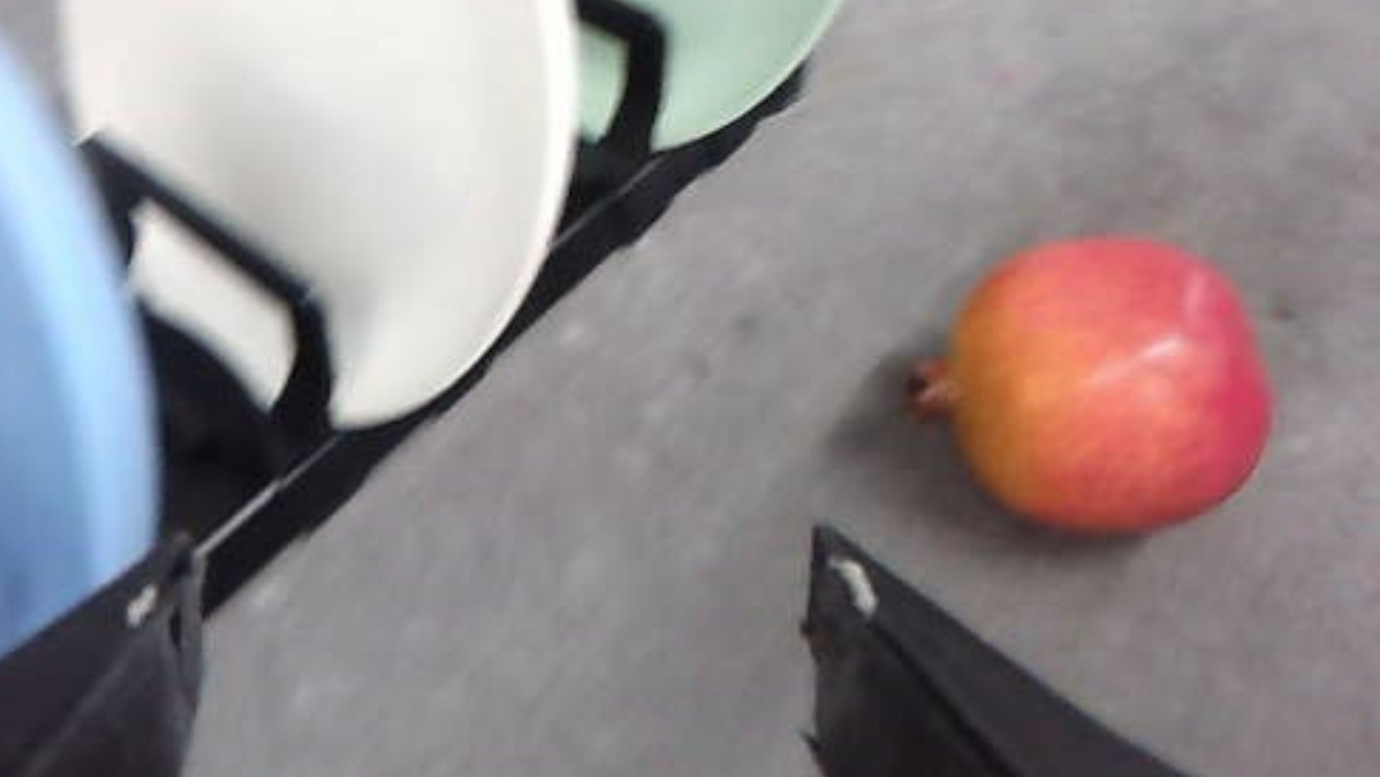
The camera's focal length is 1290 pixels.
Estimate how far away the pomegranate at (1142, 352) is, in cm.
33.5
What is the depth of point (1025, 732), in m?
0.09
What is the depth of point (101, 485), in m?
0.24
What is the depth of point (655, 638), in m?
0.35
